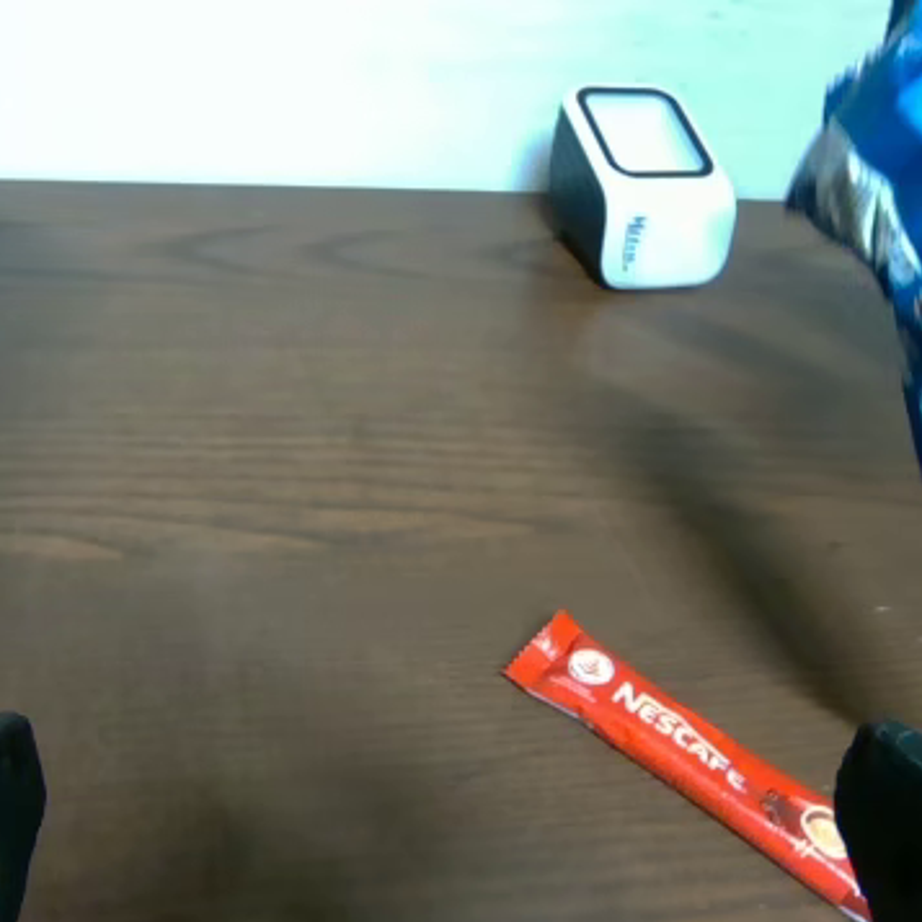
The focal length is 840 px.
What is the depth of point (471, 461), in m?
0.38
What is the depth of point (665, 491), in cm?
37.3
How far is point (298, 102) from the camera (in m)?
0.56
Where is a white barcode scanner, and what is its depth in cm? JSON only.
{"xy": [644, 205], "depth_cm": 48.1}
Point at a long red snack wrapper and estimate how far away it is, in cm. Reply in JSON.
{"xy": [564, 670], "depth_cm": 28.3}
